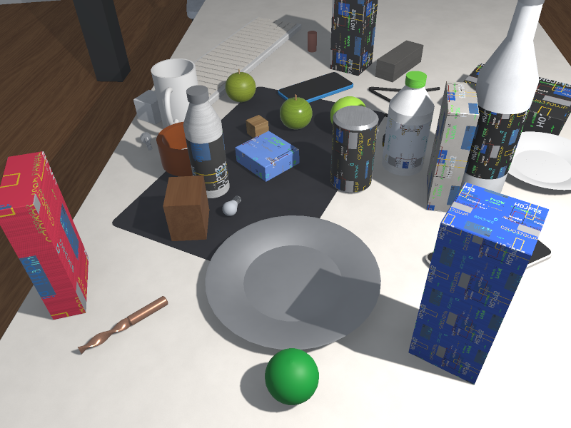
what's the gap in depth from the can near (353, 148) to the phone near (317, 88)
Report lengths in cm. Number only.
30.0
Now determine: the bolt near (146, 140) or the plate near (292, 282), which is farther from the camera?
bolt
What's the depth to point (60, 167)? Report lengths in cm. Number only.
197.1
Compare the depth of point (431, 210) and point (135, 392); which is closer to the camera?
point (135, 392)
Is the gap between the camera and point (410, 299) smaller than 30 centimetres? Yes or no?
no
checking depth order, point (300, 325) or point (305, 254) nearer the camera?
point (300, 325)
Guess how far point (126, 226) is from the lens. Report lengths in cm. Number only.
74.1
